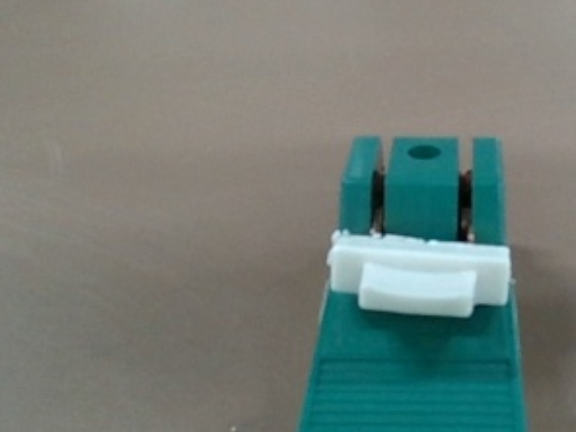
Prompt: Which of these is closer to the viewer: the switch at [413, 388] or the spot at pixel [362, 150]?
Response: the switch at [413, 388]

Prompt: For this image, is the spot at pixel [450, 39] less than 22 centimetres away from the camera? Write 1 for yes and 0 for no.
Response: 0

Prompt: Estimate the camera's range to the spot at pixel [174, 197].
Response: 29.2 centimetres

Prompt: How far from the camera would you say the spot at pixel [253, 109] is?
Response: 36.4 centimetres

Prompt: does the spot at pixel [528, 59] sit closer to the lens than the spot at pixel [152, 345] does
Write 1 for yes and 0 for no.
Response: 0

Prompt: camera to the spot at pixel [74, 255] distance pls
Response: 26.2 centimetres

